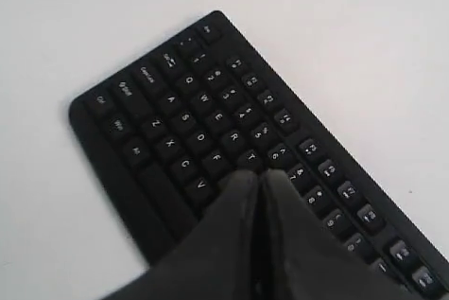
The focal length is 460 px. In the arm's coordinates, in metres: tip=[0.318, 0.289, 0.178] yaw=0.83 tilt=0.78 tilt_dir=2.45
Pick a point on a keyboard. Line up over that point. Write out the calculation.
Keyboard: pixel (198, 112)
Going straight down, the gripper lands at: (260, 277)
Error right in the image ~ -0.045 m
Error up in the image ~ 0.107 m
Image right, in the arm's axes = (cos(yaw), sin(yaw)) = (cos(0.83), sin(0.83)) = (0.675, 0.738)
Image up, in the arm's axes = (-sin(yaw), cos(yaw)) = (-0.738, 0.675)
Move = error right * image right + error up * image up = -0.045 * (0.675, 0.738) + 0.107 * (-0.738, 0.675) = (-0.109, 0.039) m
Goal = tip + move = (0.318, 0.289) + (-0.109, 0.039) = (0.209, 0.328) m
Length of the move = sqrt((-0.109)**2 + 0.039**2) = 0.116 m
Lined up before the move (within 0.02 m)? 0.116 >= 0.02, so no
